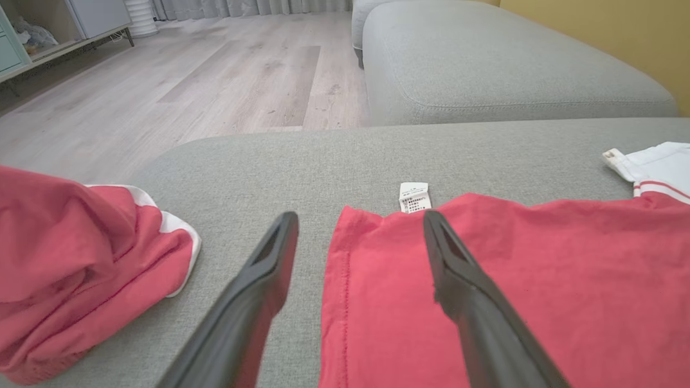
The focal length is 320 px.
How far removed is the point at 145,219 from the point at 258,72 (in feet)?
5.710

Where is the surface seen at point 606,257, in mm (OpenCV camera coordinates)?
(185, 45, 207)

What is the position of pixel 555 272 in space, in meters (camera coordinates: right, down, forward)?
(0.143, 0.054, 0.203)

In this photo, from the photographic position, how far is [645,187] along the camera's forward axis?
9.55 inches

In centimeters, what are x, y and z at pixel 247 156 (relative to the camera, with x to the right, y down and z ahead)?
(-11.5, -4.5, 37.7)

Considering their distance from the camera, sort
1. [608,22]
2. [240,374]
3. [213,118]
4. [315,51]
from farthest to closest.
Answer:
[315,51], [213,118], [608,22], [240,374]

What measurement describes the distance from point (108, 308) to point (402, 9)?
49.83 inches

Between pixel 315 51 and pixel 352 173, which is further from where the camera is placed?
pixel 315 51

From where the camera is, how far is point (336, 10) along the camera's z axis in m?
3.305

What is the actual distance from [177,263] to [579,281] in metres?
0.275

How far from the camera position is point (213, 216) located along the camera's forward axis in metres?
0.287

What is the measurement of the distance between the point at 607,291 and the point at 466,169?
0.154 meters

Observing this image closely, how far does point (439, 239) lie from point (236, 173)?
0.296 metres

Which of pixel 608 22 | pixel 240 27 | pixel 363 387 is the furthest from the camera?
pixel 240 27

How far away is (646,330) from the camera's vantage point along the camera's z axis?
16.8cm

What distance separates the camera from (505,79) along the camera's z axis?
0.574 metres

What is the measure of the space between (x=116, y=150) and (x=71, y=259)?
4.096 ft

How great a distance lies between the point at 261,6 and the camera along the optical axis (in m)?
3.296

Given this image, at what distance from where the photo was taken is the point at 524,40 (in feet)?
2.404

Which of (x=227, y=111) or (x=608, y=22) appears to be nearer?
(x=608, y=22)

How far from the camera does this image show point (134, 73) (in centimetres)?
191.6

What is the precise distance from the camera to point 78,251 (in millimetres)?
170

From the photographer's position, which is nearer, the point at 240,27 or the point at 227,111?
the point at 227,111
